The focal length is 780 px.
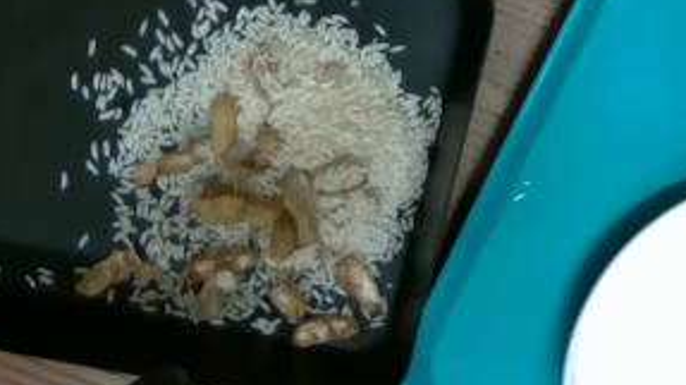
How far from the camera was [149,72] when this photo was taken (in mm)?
337

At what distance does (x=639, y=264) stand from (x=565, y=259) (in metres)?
0.03

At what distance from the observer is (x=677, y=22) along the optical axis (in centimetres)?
31.0

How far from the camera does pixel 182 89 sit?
1.100 feet

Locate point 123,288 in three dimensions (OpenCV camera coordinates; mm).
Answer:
(-89, 39, 355)

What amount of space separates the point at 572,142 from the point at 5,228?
239 millimetres

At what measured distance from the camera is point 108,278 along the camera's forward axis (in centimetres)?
35.3

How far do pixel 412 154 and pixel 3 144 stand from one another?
0.543 ft

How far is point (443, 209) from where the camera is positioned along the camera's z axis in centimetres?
33.0

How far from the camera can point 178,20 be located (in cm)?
33.2

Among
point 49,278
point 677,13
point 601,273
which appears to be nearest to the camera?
point 677,13

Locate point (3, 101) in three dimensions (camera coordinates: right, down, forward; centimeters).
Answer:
(-13.4, -3.8, 34.6)

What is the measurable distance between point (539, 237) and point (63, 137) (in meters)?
0.20

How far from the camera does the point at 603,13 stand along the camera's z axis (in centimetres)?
31.3

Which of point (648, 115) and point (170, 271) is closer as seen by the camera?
point (648, 115)

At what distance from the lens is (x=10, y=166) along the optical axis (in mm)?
351

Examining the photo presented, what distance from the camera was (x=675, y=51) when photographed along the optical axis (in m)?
0.31

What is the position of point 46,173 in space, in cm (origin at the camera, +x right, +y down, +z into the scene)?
(-11.8, -0.9, 35.0)

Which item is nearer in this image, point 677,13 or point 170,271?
point 677,13

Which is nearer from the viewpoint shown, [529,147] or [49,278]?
[529,147]

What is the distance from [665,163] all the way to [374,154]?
0.13 meters

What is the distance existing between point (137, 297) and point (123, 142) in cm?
6.6

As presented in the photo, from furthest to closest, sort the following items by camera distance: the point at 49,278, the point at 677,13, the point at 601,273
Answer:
the point at 49,278
the point at 601,273
the point at 677,13
